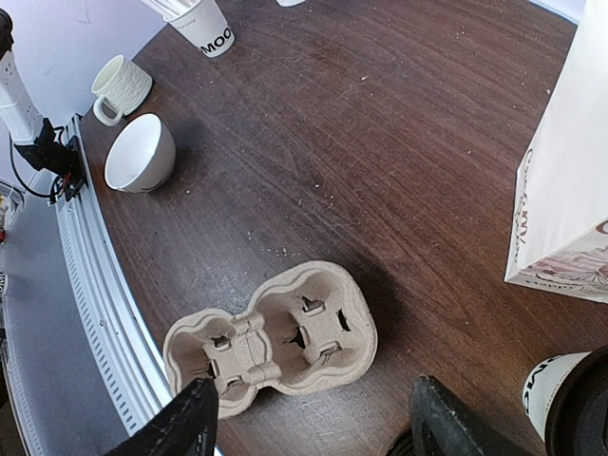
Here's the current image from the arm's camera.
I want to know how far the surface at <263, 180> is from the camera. about 36.5 cm
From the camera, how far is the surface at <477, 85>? about 30.7 cm
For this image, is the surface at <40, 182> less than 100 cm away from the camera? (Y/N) Y
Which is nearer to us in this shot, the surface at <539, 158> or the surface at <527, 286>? the surface at <539, 158>
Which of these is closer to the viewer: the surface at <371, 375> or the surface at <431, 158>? the surface at <371, 375>
